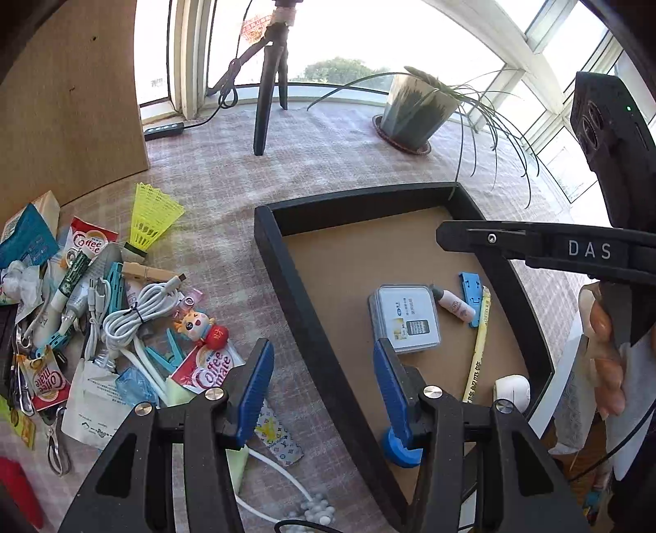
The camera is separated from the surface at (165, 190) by 0.25 m.
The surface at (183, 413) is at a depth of 0.07 m.
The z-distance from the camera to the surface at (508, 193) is 0.52 m.
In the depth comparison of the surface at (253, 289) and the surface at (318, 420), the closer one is the surface at (318, 420).
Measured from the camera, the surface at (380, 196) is 0.28 m away.
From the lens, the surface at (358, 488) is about 0.18 m away.
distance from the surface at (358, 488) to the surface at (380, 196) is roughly 0.31 m
